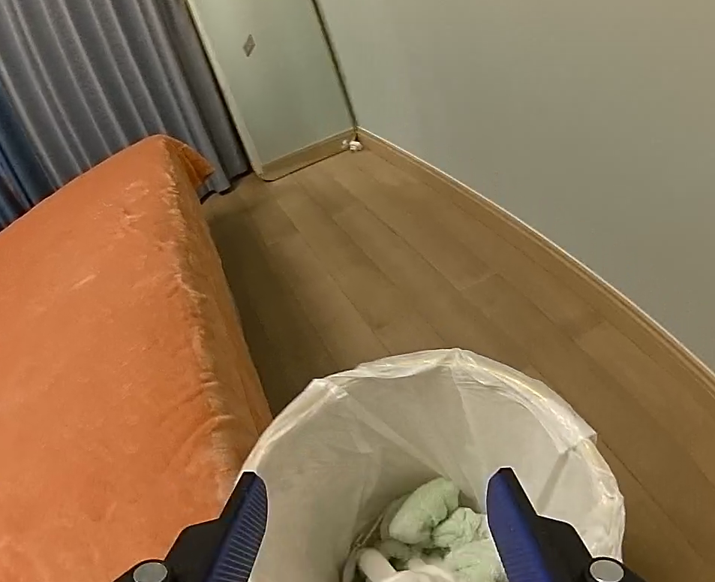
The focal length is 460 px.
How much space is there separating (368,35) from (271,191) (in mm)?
756

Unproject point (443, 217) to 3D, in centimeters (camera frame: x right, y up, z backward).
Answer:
(26.7, 23.7, -145.1)

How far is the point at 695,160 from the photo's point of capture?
0.61m

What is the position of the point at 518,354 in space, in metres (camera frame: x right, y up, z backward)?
(0.355, -0.133, -0.982)

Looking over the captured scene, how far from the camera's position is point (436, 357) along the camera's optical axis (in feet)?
1.14

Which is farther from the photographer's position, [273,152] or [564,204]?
[273,152]

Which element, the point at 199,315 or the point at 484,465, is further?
the point at 199,315

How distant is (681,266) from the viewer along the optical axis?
0.74 metres

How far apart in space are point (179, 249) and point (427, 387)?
0.52 meters

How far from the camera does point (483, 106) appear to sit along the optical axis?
3.752 feet

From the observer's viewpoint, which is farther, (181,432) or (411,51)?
(411,51)

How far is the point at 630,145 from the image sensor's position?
74.8cm

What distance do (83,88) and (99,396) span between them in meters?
1.69

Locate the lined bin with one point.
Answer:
(592, 456)

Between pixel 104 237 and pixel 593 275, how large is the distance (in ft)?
3.50

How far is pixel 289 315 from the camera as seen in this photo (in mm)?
1259

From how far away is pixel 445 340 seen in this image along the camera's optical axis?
3.486 feet

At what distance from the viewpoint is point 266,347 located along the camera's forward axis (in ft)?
3.88
